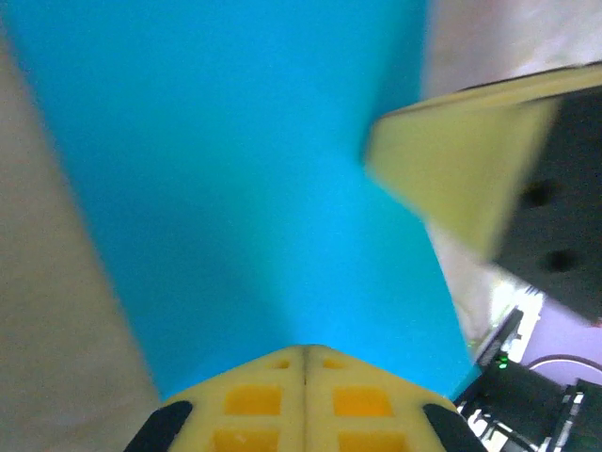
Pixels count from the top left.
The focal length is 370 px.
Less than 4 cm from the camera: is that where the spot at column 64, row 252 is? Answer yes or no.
no

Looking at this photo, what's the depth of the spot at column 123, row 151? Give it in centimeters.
5.6 cm

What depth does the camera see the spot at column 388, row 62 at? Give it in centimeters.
9.6 cm

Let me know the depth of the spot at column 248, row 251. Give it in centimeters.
8.3 cm

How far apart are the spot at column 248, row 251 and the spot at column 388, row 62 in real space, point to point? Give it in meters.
0.061 m

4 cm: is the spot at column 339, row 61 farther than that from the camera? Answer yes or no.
yes

